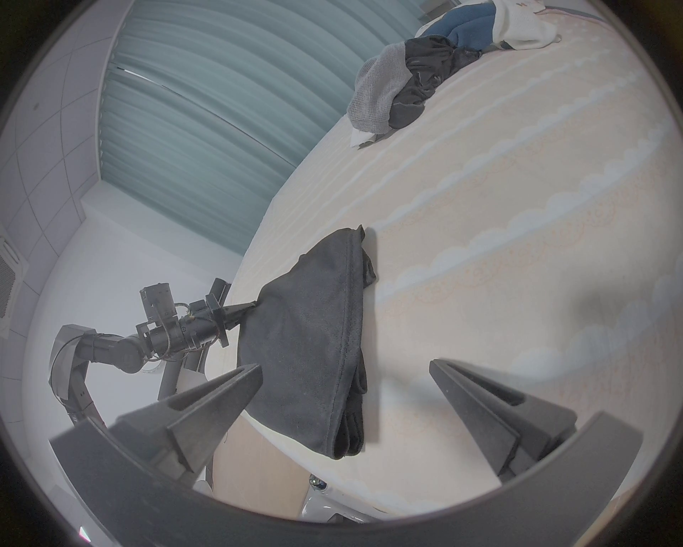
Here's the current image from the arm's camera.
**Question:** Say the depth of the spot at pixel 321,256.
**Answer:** Roughly 200 millimetres.

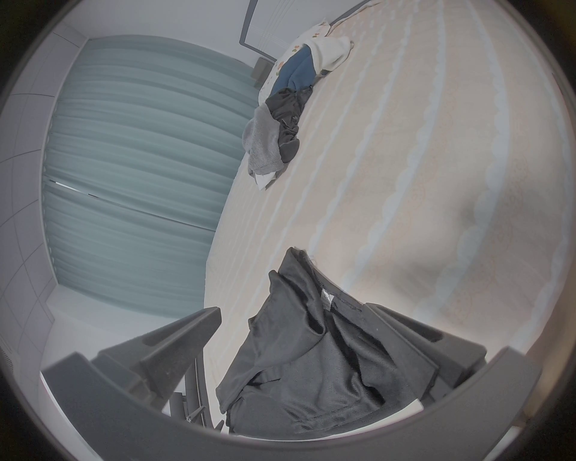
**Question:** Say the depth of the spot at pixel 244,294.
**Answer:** Roughly 388 millimetres.

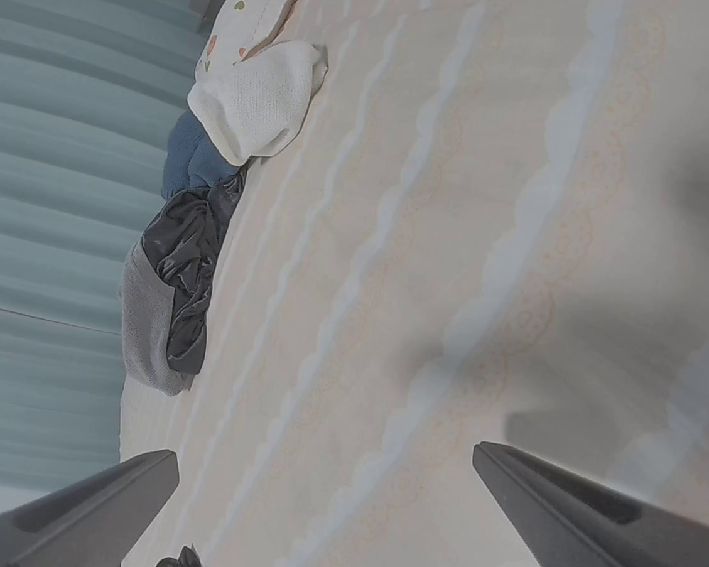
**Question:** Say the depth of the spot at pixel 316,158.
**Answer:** Roughly 259 millimetres.

